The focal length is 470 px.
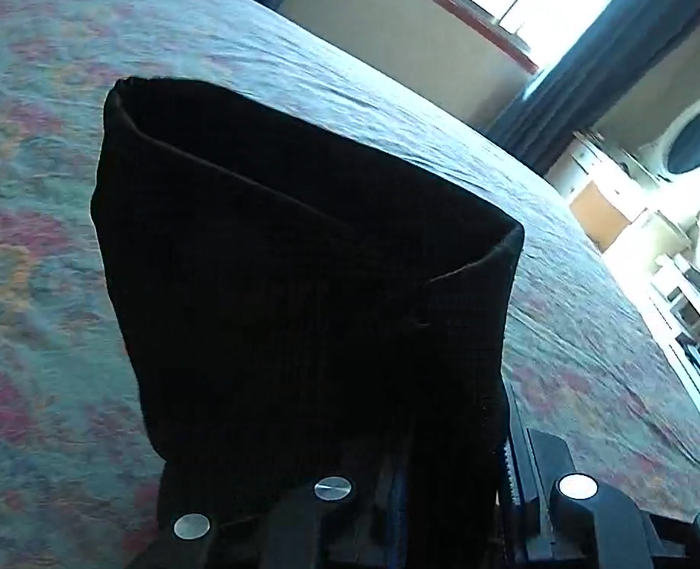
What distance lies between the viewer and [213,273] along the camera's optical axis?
0.397 feet

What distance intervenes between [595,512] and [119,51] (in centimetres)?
74.2

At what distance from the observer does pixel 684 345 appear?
1.628m

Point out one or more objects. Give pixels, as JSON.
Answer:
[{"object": "pants", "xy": [300, 289]}]

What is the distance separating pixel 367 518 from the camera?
2.79 inches

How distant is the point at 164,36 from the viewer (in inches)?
27.25

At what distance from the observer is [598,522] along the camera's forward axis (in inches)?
2.27

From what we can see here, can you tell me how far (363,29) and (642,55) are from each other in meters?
1.989

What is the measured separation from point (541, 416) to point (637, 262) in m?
2.107

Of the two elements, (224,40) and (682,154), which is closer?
(224,40)

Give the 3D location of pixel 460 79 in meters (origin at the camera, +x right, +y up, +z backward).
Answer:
(0.710, 1.426, -2.947)

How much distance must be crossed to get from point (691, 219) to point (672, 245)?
0.297m

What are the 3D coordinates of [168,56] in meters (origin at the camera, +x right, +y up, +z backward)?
(-0.308, 0.353, -0.645)

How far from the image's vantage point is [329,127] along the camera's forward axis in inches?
31.10

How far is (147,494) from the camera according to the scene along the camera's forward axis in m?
0.223

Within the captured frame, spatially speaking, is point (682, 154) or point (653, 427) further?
point (682, 154)

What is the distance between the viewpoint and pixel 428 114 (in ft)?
4.378

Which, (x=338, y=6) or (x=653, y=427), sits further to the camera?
(x=338, y=6)
